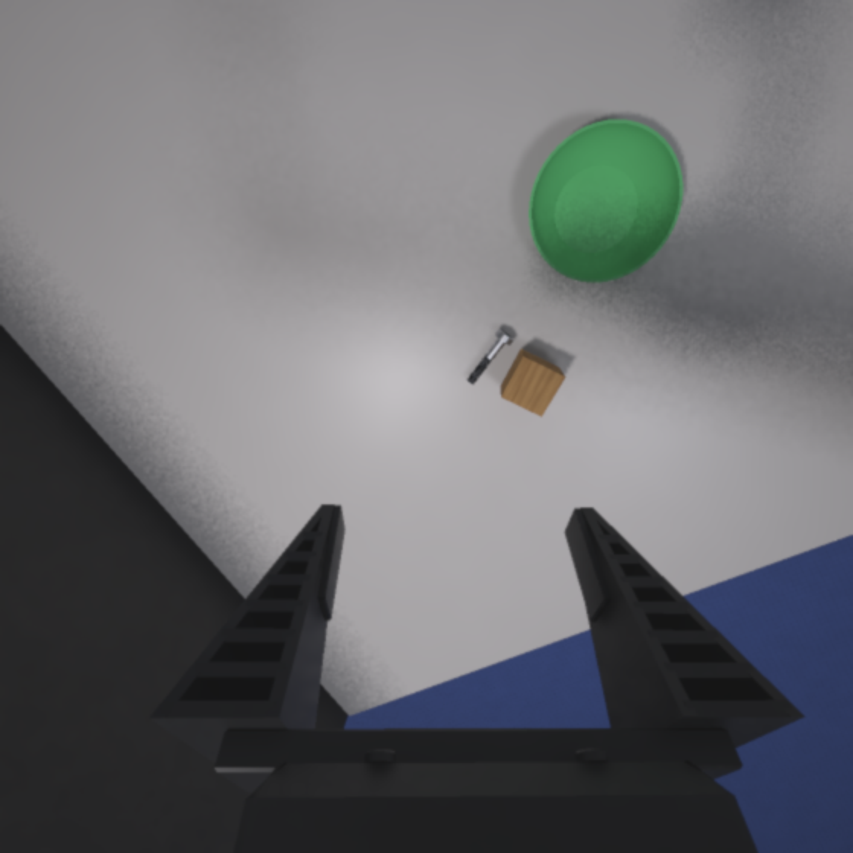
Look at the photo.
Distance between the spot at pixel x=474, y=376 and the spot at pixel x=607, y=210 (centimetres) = 15
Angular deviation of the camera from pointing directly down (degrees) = 22
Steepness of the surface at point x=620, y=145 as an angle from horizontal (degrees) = 49
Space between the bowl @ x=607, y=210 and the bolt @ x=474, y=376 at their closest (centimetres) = 6
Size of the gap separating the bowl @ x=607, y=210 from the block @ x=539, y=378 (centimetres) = 6
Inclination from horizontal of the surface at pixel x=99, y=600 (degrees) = 90
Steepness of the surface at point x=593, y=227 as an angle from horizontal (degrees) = 0
